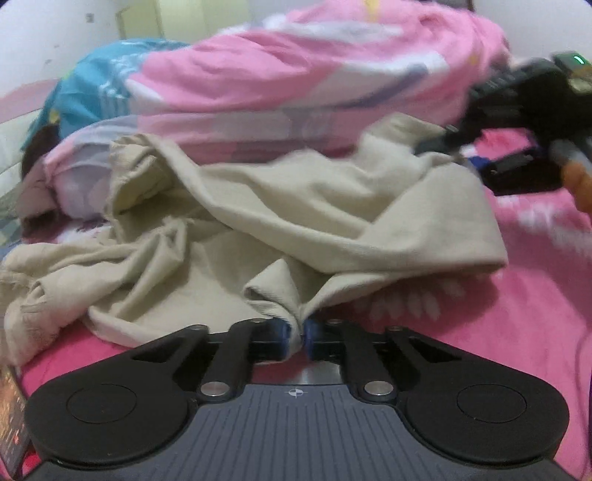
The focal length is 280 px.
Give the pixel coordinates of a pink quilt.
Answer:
(296, 74)

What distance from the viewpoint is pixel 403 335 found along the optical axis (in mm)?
91

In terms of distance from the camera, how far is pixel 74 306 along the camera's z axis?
0.162 m

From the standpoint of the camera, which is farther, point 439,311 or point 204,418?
point 439,311

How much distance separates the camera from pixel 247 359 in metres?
0.079

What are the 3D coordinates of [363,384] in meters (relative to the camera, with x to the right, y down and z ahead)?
(0.017, 0.037, 0.064)

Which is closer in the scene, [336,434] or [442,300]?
[336,434]

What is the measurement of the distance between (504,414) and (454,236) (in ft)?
0.398

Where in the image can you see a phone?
[11, 418]

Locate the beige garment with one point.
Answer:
(296, 218)

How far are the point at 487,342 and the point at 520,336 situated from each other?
0.114 feet

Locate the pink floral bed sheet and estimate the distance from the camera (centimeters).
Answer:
(517, 296), 18.6 centimeters

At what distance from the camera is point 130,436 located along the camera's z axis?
0.131 feet

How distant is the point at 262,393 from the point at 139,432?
0.106ft

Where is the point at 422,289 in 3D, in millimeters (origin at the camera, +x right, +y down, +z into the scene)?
(102, 39, 209)

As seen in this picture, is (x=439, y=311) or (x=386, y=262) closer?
(x=386, y=262)

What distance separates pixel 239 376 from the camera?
0.068 m

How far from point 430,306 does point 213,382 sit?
0.183 m

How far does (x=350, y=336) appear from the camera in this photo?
0.094 meters

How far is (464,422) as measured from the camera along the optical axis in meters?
0.044

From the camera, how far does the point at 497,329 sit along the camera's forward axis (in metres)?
0.167
